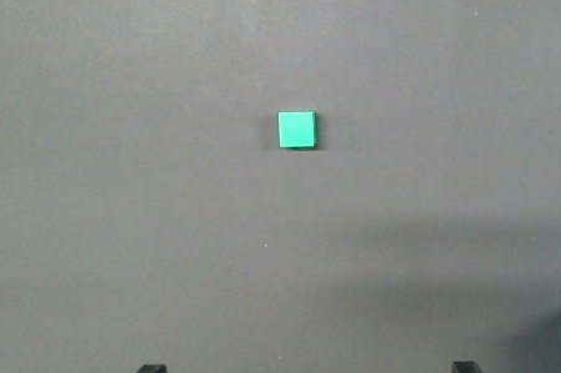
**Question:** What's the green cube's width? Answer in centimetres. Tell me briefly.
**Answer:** It's about 3.8 centimeters across.

